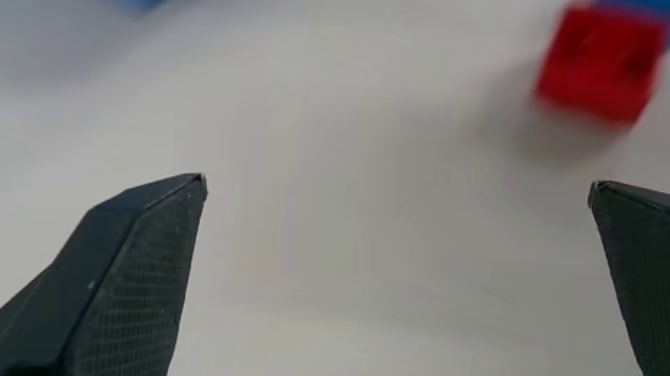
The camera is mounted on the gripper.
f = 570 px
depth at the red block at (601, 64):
6.7 in.
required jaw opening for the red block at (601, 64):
1.2 in.
